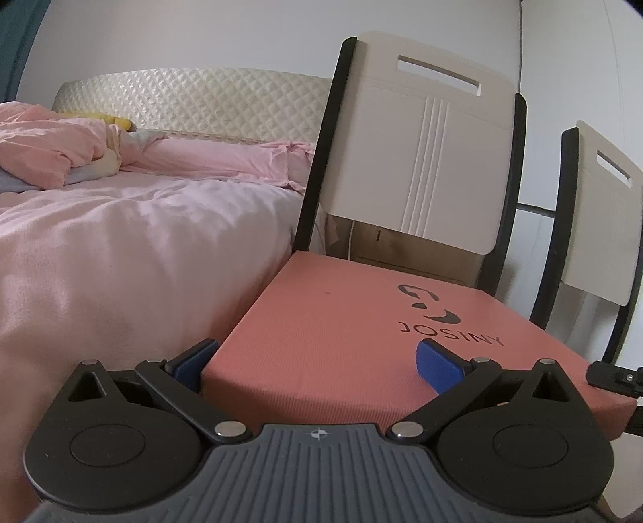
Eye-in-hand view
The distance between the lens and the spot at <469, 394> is 7 cm.
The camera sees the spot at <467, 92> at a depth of 39 cm.
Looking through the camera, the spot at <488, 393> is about 8 cm away.
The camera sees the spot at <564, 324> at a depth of 69 cm.
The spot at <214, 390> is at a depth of 11 cm.
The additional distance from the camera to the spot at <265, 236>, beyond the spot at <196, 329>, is 19 cm.
